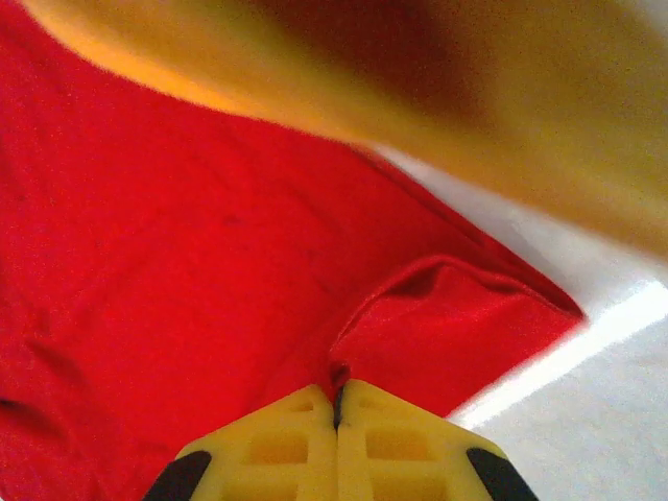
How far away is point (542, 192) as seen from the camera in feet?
0.487

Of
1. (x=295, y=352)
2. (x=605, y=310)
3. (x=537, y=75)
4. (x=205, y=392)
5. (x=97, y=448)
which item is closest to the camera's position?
(x=537, y=75)

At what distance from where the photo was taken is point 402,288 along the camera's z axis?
180 mm

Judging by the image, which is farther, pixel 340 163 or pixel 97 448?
pixel 97 448

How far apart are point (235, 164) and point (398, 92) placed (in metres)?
0.085

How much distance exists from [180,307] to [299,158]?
0.121 metres

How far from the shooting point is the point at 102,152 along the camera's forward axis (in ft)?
0.724

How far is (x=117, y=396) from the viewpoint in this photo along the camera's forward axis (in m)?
0.295

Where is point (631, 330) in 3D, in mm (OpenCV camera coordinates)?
(117, 30, 156)

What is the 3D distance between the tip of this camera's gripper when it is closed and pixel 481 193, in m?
0.103

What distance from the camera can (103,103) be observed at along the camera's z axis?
20.8 cm

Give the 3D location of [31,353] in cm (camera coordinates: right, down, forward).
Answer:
(-22.7, 7.8, 31.0)

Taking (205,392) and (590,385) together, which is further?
(205,392)

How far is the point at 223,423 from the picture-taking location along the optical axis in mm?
266

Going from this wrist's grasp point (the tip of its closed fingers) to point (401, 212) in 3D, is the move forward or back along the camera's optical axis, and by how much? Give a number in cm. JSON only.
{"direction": "forward", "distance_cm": 8.1}

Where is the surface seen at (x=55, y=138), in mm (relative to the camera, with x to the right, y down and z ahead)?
(-154, -64, 229)

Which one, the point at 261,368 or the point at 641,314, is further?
the point at 261,368

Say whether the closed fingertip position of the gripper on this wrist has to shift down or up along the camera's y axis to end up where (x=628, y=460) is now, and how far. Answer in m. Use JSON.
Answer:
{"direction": "down", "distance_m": 0.056}

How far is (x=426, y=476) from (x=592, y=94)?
5.21 inches

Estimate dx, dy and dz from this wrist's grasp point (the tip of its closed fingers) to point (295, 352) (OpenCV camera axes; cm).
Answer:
(-2.0, 1.9, 13.0)

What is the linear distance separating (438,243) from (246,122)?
0.100m

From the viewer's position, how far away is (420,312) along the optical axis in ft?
0.595

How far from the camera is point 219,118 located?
0.189 m

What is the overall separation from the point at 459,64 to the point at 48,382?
358 mm

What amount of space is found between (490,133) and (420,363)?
4.28 inches

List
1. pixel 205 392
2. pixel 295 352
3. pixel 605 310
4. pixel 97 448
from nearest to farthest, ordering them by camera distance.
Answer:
pixel 605 310 < pixel 295 352 < pixel 205 392 < pixel 97 448

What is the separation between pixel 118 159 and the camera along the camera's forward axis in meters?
0.218
